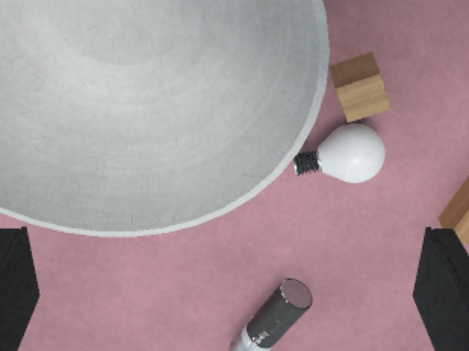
**In 3D, how far are the fingertips from the block at pixel (x=359, y=86)? I need it in cm.**
The block at pixel (x=359, y=86) is located 15.3 centimetres from the end effector's fingertips.

**right shift needed to reach the battery at pixel (x=271, y=323)?**
yes

**Teleop check — nudging the hand 9 centimetres forward, would it still be short of the bulb at pixel (x=345, y=155)?**
yes

**How much does the wrist need to advance for the fingertips to be even with the battery at pixel (x=271, y=323)? I need it in cm.**
Along the tool axis, the battery at pixel (x=271, y=323) sits beyond the tool tip by 17.0 centimetres.

**In the left-right direction, how far is the bulb at pixel (x=345, y=155) from the fingers? I need it in cm.**
With respect to the gripper tips, the lateral displacement of the bulb at pixel (x=345, y=155) is 5.3 centimetres to the right.

**How much up-down offset separates the battery at pixel (x=271, y=323) from the TCP's approach line in the tool frame? I need it in cm.**
The gripper-frame vertical offset from the gripper line to the battery at pixel (x=271, y=323) comes out to 18.9 centimetres down.

**how far away is the bowl at pixel (x=80, y=26) from the camera in this shot
I need it in cm.**
The bowl at pixel (x=80, y=26) is at a depth of 23.5 centimetres.

